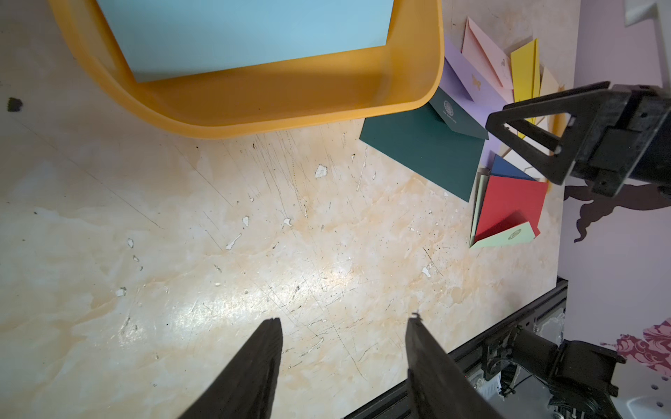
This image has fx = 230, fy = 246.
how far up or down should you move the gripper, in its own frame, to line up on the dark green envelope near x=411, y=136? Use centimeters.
Move the gripper 2.5 cm up.
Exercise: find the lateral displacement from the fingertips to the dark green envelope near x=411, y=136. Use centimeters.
Probably 9.0 cm right.
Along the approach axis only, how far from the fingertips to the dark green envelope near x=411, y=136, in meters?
0.228 m ahead.
